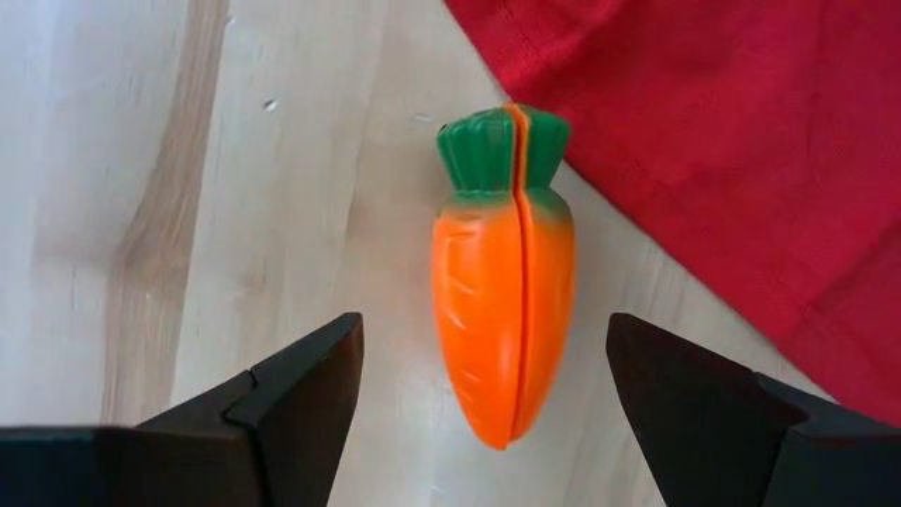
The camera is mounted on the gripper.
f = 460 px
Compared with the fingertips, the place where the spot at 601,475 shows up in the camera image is lower.
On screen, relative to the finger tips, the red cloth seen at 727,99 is higher.
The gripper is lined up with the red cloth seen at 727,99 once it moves 7.4 cm to the right and 5.4 cm up.
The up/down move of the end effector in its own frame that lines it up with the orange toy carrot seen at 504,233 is 2.4 cm up.
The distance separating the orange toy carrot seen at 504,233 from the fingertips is 2.5 cm.
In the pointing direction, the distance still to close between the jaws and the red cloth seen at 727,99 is 5.0 cm.
